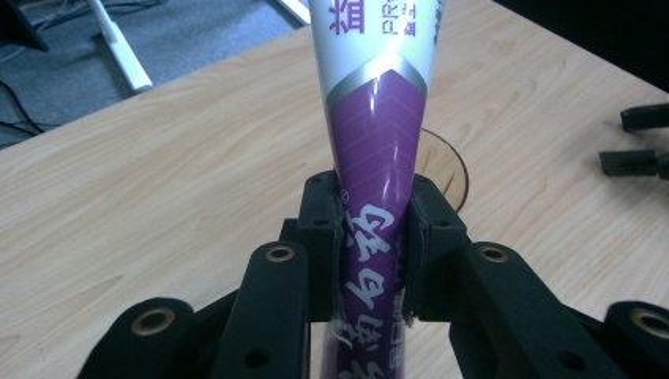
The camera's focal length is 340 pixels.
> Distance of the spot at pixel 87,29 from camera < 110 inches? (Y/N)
Y
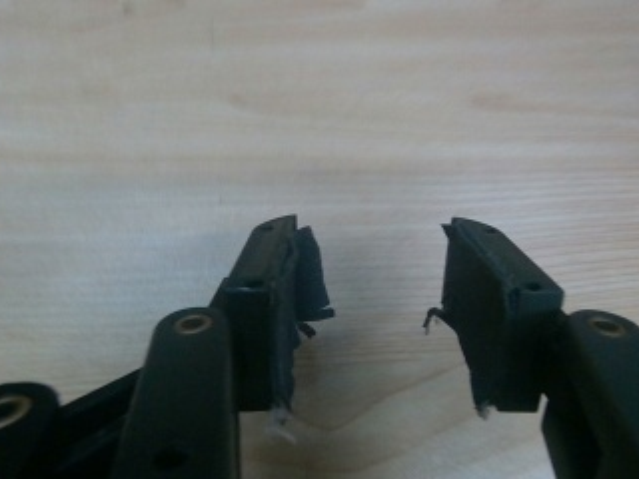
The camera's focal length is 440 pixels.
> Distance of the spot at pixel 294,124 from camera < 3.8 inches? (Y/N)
N
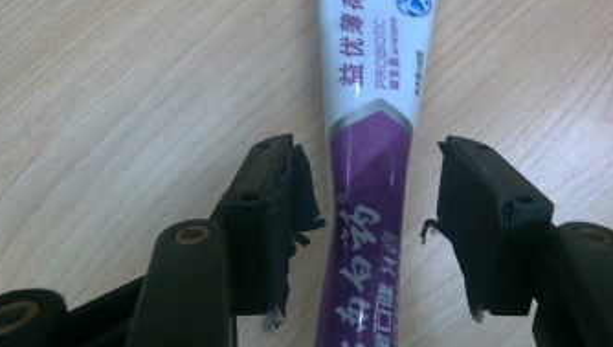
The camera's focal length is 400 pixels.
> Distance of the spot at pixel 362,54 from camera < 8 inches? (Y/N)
Y
